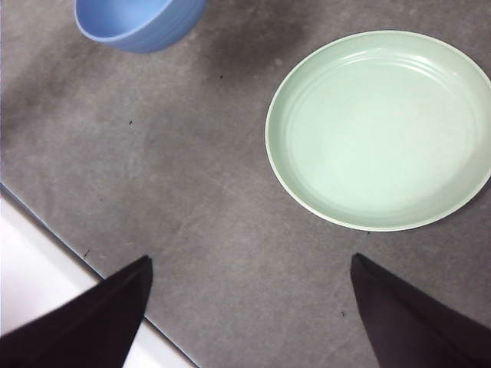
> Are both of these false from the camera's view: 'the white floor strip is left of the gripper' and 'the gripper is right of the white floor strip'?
no
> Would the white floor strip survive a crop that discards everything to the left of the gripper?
no
